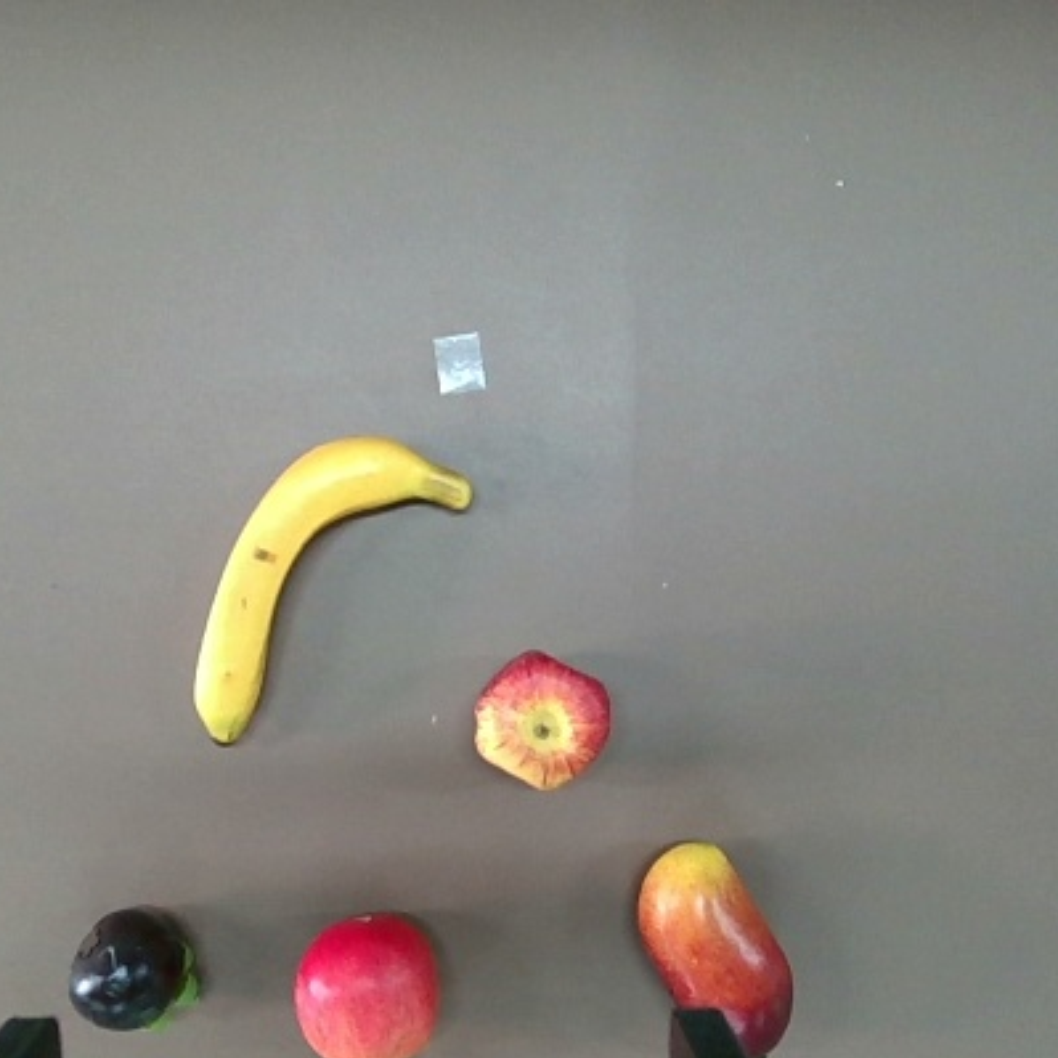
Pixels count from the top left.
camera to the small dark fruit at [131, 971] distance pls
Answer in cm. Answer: Seen from the camera, the small dark fruit at [131, 971] lies at a depth of 53.4cm.
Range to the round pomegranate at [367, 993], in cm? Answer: The camera is separated from the round pomegranate at [367, 993] by 51.7cm.
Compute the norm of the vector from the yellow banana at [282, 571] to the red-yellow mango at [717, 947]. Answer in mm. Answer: In the real scene, the yellow banana at [282, 571] and the red-yellow mango at [717, 947] are separated by 292mm, point to point.
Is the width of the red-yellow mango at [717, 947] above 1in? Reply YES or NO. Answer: YES
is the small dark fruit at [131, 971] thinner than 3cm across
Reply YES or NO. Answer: NO
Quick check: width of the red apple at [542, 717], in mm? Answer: Edge to edge, the red apple at [542, 717] spans 65mm.
